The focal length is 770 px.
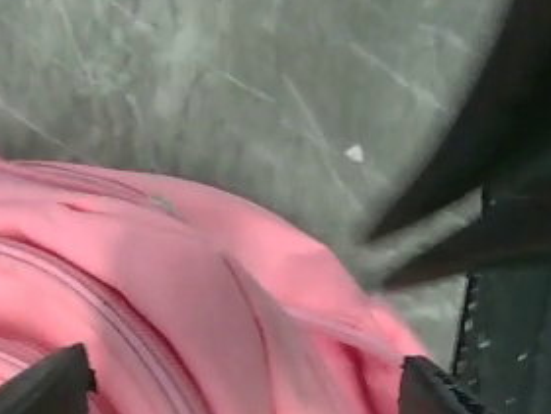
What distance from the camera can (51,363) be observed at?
0.130 metres

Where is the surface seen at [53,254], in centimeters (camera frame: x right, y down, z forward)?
(-6.0, 1.3, 20.9)

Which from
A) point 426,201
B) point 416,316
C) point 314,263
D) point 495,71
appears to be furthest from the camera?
point 416,316

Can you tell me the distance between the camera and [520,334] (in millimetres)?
408

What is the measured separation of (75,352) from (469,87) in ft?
0.345

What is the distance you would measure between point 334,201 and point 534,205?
23.3 centimetres

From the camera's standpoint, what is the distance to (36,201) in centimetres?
21.6

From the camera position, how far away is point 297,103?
1.337 feet

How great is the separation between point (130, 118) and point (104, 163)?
26mm

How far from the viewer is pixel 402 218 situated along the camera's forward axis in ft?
0.687

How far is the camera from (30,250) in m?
0.207

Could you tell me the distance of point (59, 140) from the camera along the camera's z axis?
1.280ft

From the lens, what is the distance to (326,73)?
0.411m

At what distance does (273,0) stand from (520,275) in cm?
19.5

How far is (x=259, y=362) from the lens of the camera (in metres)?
0.211

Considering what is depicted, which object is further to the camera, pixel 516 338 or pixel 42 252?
pixel 516 338

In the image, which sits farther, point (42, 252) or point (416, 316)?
point (416, 316)

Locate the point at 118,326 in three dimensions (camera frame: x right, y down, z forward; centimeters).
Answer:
(-4.1, 3.2, 20.0)

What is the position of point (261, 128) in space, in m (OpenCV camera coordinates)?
(-0.007, -0.040, 0.404)

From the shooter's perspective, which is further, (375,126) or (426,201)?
(375,126)

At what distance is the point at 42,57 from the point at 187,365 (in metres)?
0.242

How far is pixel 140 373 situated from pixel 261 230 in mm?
162

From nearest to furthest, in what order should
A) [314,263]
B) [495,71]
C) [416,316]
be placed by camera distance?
[495,71] → [314,263] → [416,316]
